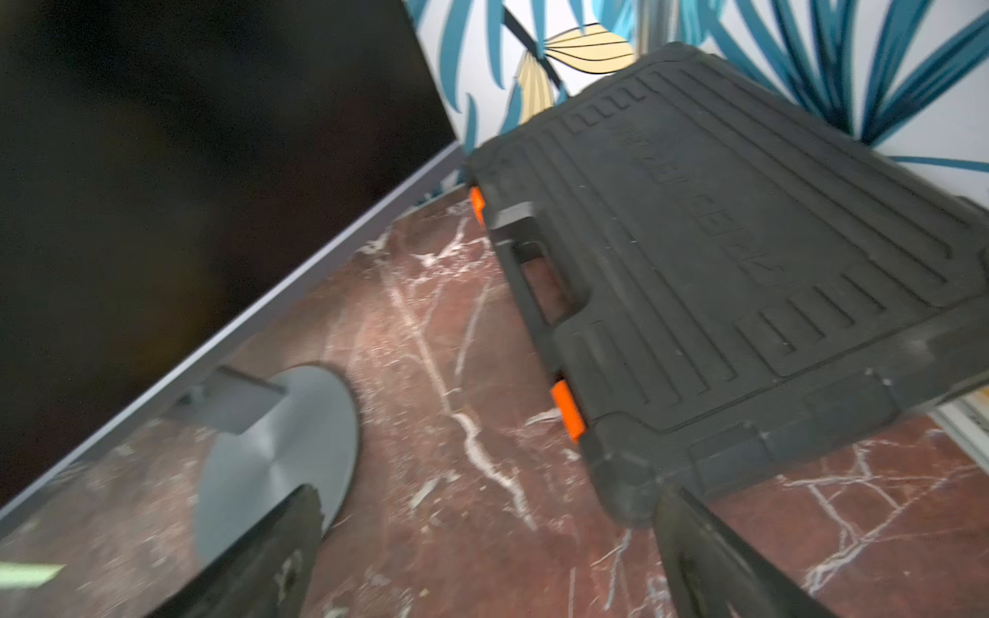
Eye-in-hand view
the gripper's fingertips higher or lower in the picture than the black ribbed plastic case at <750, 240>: Lower.
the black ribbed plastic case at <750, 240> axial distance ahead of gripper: 17.3 cm.
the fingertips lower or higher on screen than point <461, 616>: Higher.
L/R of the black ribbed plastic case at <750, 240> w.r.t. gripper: Right.
